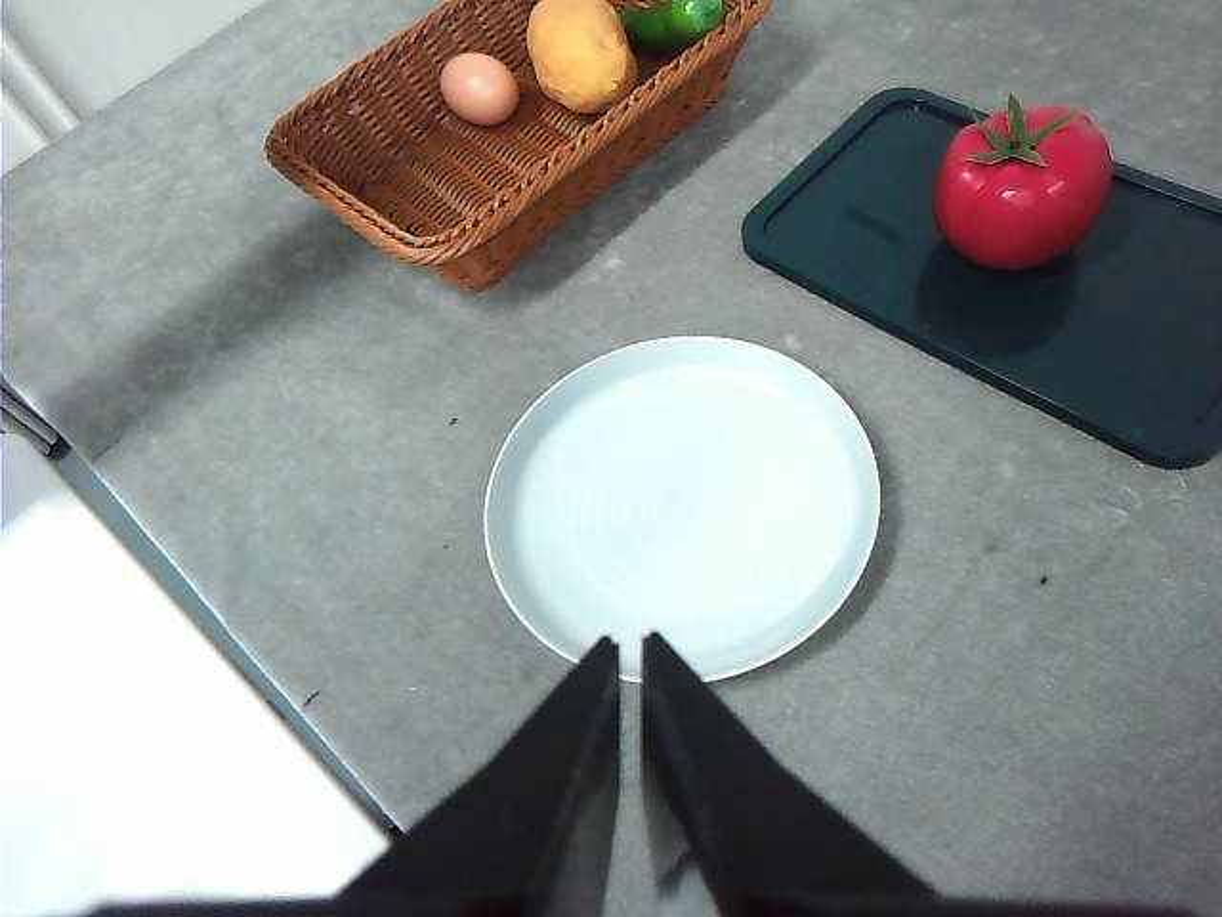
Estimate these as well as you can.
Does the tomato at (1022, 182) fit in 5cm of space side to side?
no
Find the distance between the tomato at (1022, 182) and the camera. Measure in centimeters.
approximately 40cm
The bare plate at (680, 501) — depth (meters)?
approximately 0.42m
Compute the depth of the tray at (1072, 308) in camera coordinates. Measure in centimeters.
approximately 43cm
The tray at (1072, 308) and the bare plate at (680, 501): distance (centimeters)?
approximately 22cm
